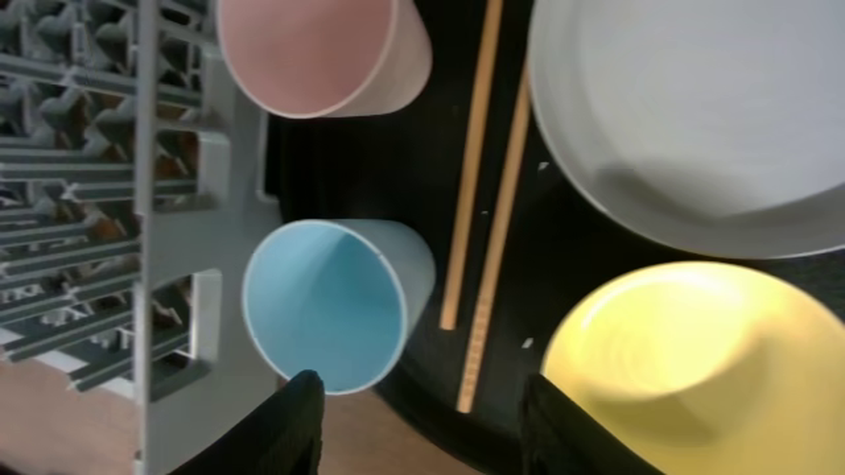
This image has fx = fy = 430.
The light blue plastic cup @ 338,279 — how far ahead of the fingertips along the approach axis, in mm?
around 124 mm
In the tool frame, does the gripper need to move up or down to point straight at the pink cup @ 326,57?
up
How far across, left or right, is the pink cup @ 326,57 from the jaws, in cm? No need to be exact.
left by 4 cm
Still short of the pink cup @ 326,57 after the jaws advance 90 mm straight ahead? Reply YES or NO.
YES
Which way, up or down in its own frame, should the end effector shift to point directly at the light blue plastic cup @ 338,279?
down
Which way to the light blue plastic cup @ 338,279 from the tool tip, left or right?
left
